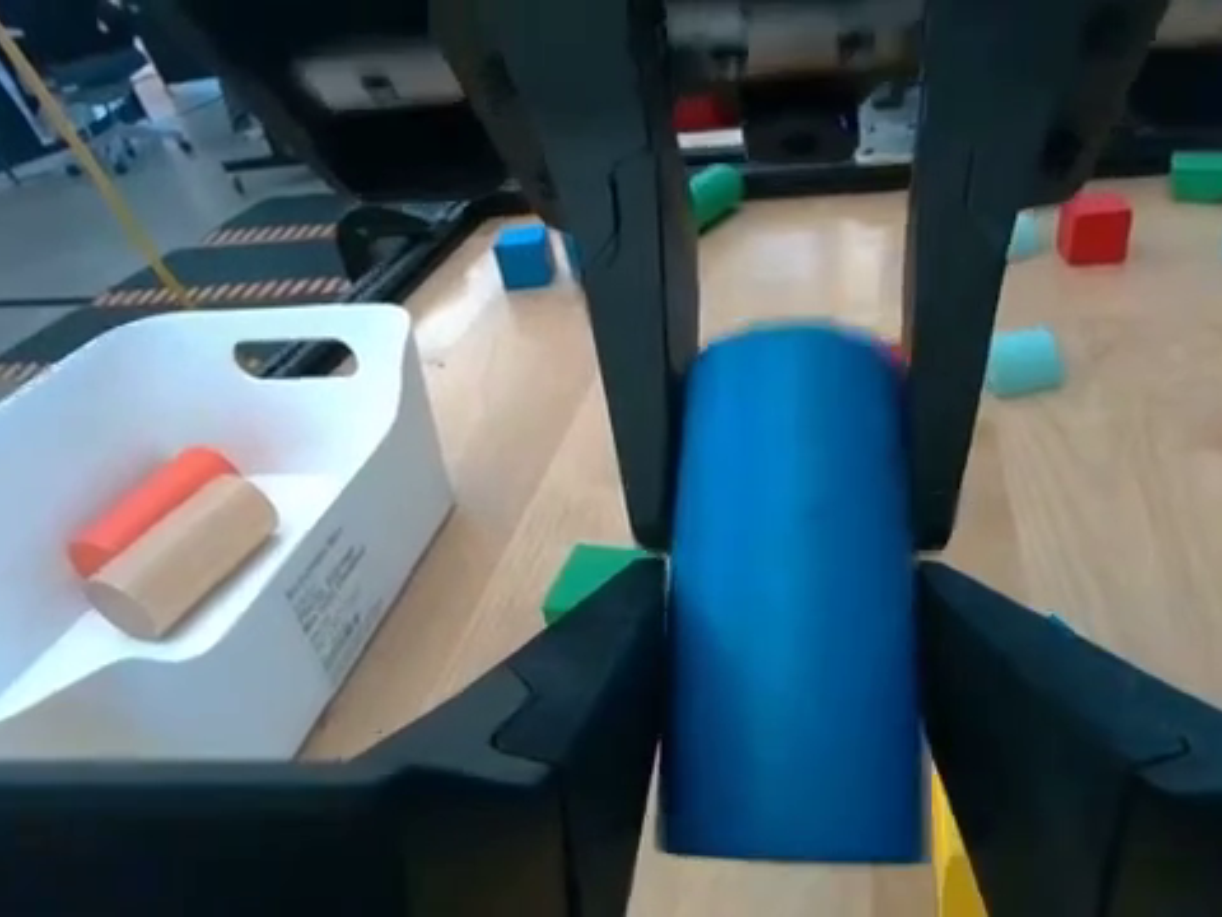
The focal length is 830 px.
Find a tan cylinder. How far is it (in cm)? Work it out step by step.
Position in the image: (156, 582)
Opposite edges: (155, 525), (212, 587)
Size in pixels = sqrt((212 - 155)^2 + (587 - 525)^2) = 84 px
Real size: about 3.0 cm
Depth = focal length * real size / size in pixels = 830 * 3.0 / 84 = 29.6 cm
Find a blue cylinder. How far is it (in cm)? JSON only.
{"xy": [790, 737], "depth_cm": 8.4}
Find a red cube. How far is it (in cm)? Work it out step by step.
Position in the image: (1095, 215)
Opposite edges: (1094, 192), (1094, 263)
Size in pixels = 263 - 192 = 71 px
Real size: about 3.8 cm
Depth = focal length * real size / size in pixels = 830 * 3.8 / 71 = 44.4 cm
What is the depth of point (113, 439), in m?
0.328
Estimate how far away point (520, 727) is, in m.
0.064
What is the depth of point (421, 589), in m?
0.307
